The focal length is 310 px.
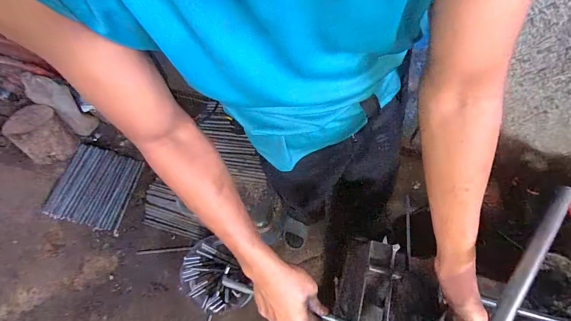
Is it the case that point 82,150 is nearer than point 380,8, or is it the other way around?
point 380,8

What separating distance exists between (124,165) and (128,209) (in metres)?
0.213

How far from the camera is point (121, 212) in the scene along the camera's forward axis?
1.389 m

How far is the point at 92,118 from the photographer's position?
1467 mm

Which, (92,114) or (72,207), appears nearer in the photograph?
(72,207)

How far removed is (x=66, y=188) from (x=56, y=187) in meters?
0.035

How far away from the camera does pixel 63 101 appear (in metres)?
1.358

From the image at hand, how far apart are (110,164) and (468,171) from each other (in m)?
1.488

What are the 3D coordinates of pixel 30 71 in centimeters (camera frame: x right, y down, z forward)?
(-106.5, -37.3, 132.6)

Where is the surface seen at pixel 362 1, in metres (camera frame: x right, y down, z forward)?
(0.061, -0.126, 0.248)

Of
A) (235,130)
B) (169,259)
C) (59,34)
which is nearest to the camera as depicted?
(59,34)

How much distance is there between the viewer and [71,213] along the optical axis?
4.385 feet

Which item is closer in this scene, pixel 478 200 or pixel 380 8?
pixel 380 8

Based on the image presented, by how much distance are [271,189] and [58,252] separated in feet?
3.253

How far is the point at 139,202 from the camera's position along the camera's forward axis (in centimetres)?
145.0

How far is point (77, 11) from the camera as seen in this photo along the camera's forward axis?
0.716 feet

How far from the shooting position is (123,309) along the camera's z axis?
48.71 inches

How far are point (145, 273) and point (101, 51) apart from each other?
1.311 meters

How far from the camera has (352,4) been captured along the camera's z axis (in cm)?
25.1

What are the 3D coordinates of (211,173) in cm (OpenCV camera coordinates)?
(-9.6, 1.7, 40.9)

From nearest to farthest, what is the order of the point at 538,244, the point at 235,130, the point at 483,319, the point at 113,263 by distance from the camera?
the point at 538,244
the point at 483,319
the point at 235,130
the point at 113,263

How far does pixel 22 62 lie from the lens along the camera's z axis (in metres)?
1.345

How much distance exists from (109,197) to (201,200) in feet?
3.911
